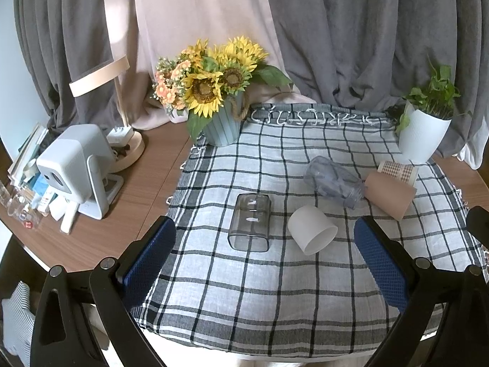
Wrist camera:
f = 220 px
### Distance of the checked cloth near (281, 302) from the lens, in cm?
Around 27.4 cm.

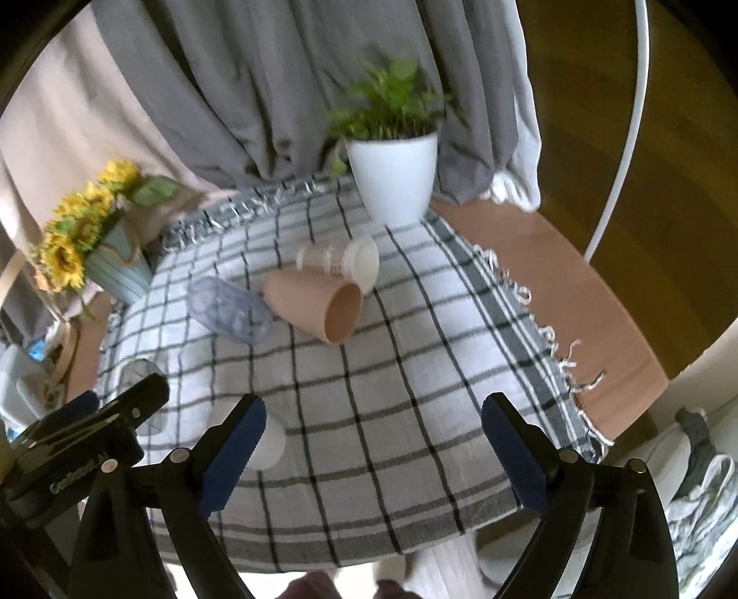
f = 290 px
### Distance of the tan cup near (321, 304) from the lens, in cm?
Around 28.0 cm.

